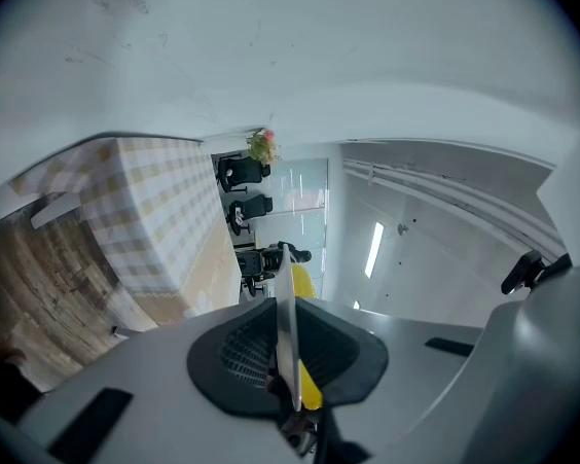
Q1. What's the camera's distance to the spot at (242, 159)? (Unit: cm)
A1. Somewhere near 238.0 centimetres.

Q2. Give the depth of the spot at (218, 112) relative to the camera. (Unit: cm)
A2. Approximately 27.0 centimetres.

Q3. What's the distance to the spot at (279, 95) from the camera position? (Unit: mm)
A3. I'd estimate 227 millimetres.

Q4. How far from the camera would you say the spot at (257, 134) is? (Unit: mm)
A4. 583 millimetres or so.

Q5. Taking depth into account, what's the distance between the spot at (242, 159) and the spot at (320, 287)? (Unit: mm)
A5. ~4167 millimetres

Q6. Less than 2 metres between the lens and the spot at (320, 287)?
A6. no

